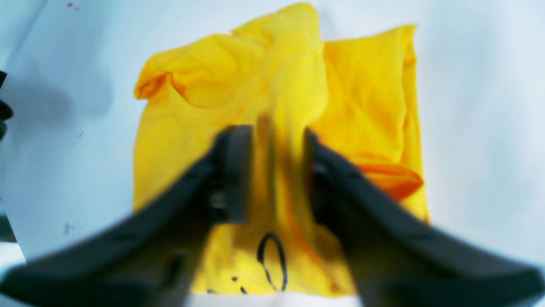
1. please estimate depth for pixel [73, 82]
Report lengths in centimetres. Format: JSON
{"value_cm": 35.2}
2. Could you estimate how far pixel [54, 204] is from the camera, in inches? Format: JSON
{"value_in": 11.9}
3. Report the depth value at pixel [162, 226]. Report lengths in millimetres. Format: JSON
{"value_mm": 62}
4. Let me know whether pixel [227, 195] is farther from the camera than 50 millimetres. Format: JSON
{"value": true}
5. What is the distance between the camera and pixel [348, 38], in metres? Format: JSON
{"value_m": 0.202}
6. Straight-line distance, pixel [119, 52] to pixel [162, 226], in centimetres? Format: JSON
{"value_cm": 36.0}
